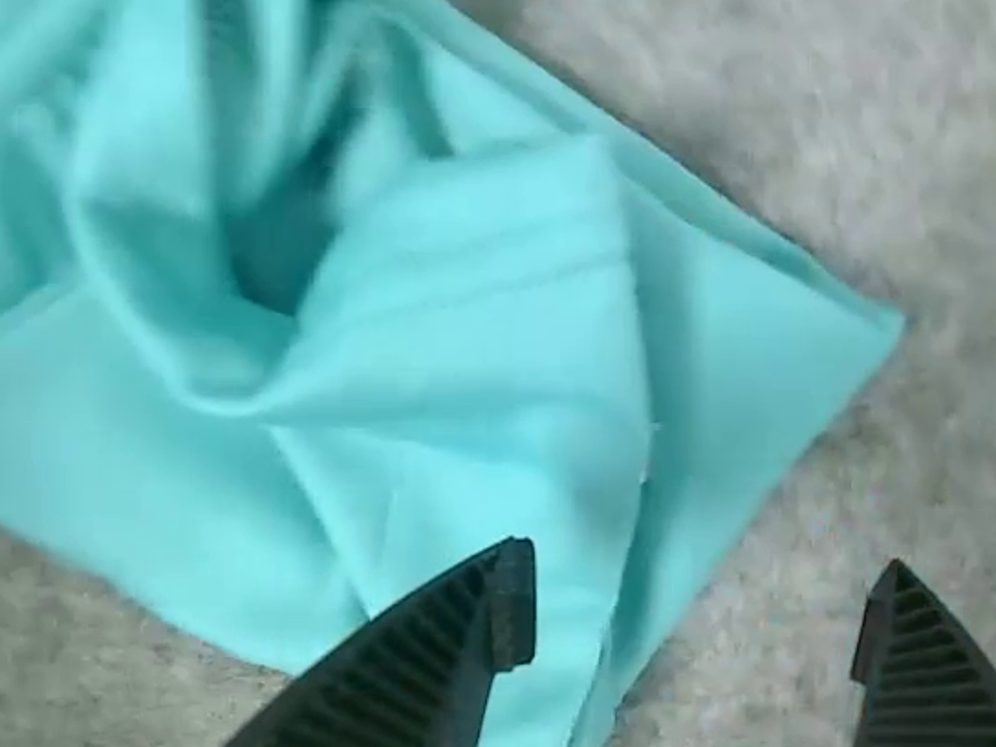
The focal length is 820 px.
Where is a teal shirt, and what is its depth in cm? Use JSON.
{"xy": [357, 310], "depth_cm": 15.0}
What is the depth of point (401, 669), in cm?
9.9
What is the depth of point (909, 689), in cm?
9.6
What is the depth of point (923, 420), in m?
0.17
